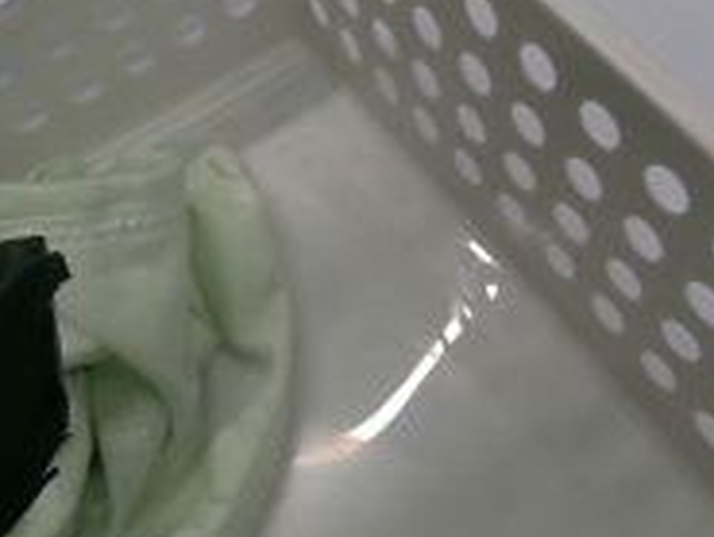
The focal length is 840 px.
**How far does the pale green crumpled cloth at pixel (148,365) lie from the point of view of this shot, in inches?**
about 6.3in

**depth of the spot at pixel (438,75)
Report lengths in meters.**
about 0.174m

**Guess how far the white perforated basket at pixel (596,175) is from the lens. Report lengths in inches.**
about 5.6in

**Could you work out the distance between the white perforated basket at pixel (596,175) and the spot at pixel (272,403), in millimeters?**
about 83mm

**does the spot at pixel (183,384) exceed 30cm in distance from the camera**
no

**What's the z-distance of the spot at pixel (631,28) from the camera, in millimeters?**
about 228mm

